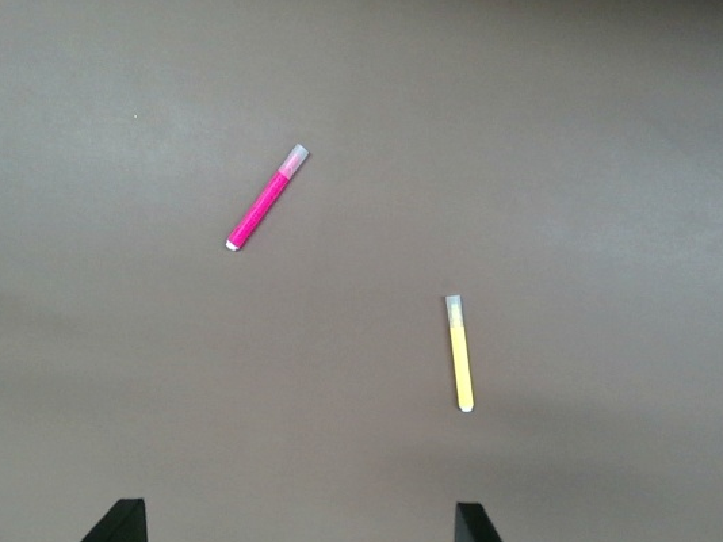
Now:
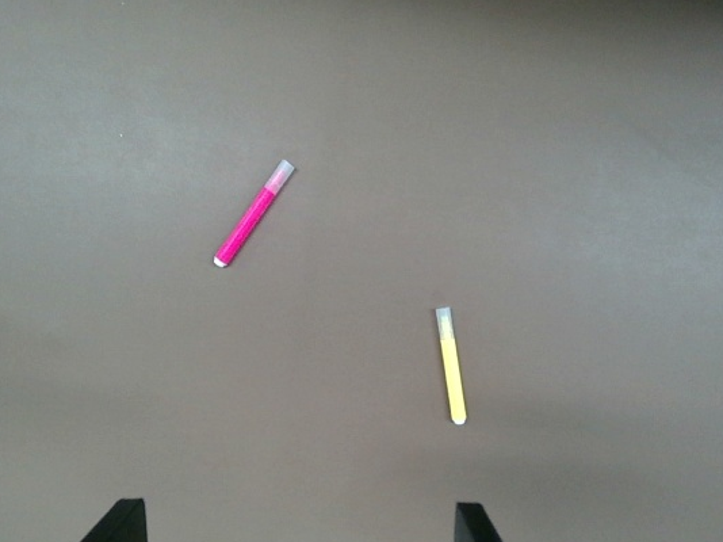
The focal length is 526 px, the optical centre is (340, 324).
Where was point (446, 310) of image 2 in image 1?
[456, 298]
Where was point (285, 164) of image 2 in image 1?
[299, 149]
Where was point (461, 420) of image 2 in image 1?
[468, 407]
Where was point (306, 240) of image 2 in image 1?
[319, 225]
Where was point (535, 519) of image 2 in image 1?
[539, 506]
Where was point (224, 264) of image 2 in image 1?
[236, 248]
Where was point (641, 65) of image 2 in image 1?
[657, 56]
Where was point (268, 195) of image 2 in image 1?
[282, 179]
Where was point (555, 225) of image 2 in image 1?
[567, 215]
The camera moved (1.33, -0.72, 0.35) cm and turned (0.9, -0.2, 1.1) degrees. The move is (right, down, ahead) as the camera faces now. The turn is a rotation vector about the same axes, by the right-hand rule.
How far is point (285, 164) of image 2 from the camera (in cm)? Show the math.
Same point in image 1: (299, 149)
Lens distortion: small
With the camera's turn undone = (299, 149) rotated by (-0.9, 0.2, -1.1) degrees = (298, 159)
Parallax in x = 298 − 285 = 13 px
Pixels from centre = 298 − 340 = -42 px
Depth = (focal length × move right − pixels from centre × move ahead) / parallax = (526 × 1.33 − (-42) × 0.35) / 13 = (699.58 − (-14.7)) / 13 = 714.28 / 13 = 54.9 cm
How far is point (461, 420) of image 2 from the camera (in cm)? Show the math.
Same point in image 1: (468, 407)
Lens distortion: small
With the camera's turn undone = (468, 407) rotated by (-0.9, 0.2, -1.1) degrees = (472, 413)
Parallax in x = 472 − 461 = 11 px
Pixels from centre = 472 − 340 = 132 px
Depth = (focal length × move right − pixels from centre × move ahead) / parallax = (526 × 1.33 − 132 × 0.35) / 11 = (699.58 − 46.2) / 11 = 653.38 / 11 = 59.4 cm
